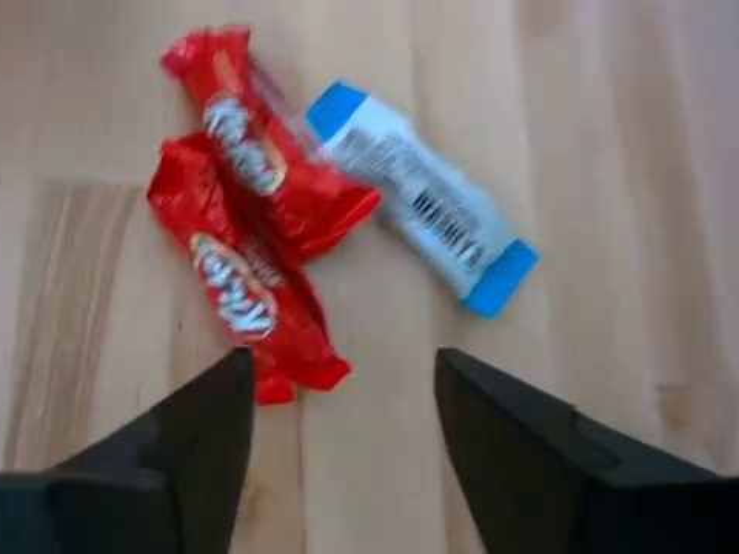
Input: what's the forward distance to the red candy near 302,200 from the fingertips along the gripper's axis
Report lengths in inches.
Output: Approx. 2.1 inches.
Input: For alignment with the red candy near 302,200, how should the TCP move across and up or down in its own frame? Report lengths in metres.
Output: Left: 0.010 metres, up: 0.027 metres.
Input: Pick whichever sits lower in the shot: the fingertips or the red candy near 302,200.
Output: The fingertips.
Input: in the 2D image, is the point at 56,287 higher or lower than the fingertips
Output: Higher.
